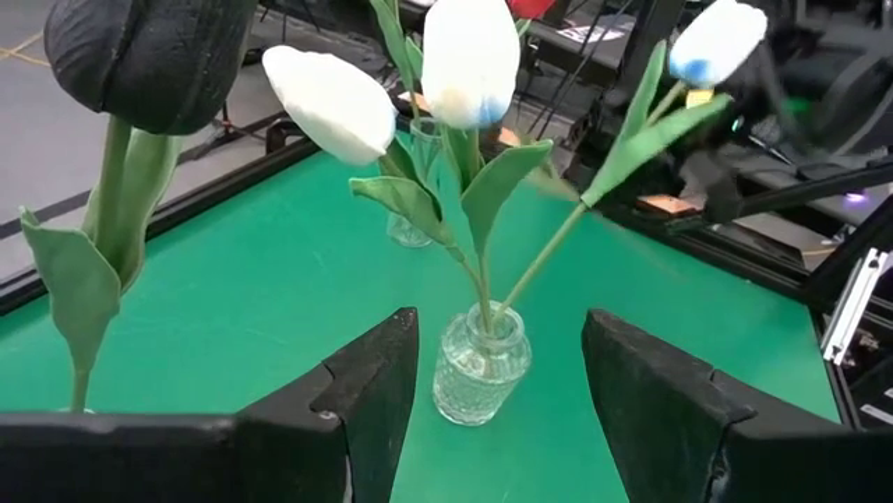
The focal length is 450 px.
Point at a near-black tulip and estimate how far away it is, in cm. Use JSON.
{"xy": [144, 55], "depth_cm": 8.9}
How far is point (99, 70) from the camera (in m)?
0.089
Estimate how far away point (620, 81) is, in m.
0.596
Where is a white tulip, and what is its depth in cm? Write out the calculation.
Pixel: (472, 46)
Endpoints: (423, 64), (518, 64)
Apparent size = 518 - 423 = 95 px
True size: about 3.1 cm
Depth = focal length * true size / apparent size = 450 * 3.1 / 95 = 14.7 cm
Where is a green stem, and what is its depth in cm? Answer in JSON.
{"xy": [106, 189], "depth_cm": 11.7}
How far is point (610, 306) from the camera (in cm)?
53.6
